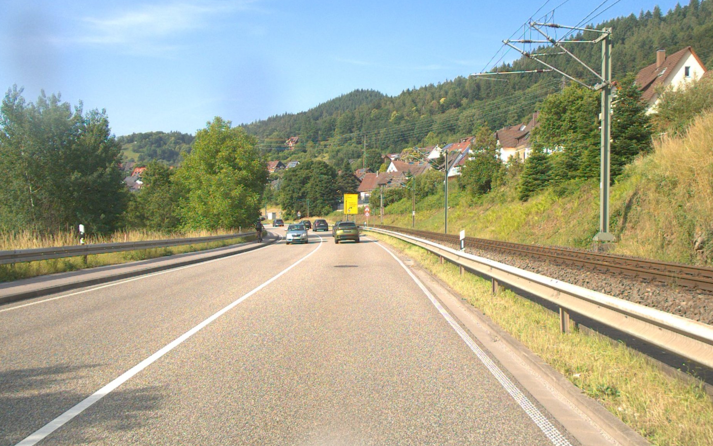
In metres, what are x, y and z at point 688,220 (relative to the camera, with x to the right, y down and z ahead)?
(9.26, -0.07, 17.40)

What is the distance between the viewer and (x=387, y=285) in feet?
48.0

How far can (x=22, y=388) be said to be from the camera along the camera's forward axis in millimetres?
5498

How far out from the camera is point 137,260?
73.4ft

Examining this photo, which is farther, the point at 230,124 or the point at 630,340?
the point at 230,124

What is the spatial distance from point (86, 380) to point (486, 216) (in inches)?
2074

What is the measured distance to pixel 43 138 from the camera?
49069 mm

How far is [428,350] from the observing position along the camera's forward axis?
727 cm

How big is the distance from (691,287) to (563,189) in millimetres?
33929

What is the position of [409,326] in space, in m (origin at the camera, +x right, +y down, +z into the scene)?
(0.75, 1.41, 8.93)

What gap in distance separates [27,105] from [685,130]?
51911mm

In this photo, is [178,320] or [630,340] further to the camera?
[178,320]

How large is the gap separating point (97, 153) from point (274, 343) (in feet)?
158

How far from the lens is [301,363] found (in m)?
6.63

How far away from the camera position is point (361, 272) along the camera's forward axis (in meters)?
18.3

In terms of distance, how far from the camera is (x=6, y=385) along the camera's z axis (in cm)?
561

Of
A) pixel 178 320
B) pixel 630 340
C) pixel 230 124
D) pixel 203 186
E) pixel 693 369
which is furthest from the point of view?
pixel 230 124

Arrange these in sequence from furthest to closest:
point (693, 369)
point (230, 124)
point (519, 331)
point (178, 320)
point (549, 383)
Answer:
point (230, 124) → point (178, 320) → point (519, 331) → point (549, 383) → point (693, 369)

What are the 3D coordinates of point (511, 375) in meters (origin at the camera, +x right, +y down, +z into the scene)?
(1.55, 1.45, 6.24)

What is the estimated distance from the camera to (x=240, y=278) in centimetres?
1687

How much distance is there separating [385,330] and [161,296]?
582cm

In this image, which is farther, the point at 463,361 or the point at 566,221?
the point at 566,221

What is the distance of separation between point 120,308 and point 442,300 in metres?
5.85
